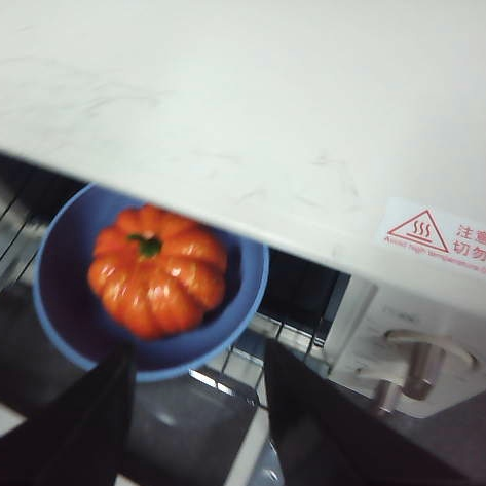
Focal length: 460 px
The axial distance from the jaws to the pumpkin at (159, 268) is 4.9 in.
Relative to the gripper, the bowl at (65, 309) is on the left.
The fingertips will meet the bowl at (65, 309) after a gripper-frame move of 3.0 in left, 2.3 in down and 5.2 in forward.
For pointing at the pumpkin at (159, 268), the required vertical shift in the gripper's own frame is down.
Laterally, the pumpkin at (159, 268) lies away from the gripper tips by 0.8 in left.
